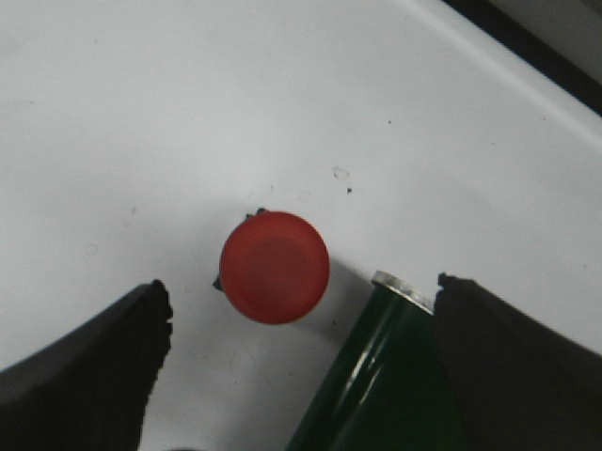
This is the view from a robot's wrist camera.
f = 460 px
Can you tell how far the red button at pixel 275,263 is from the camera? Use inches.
6.3
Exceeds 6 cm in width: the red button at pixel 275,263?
No.
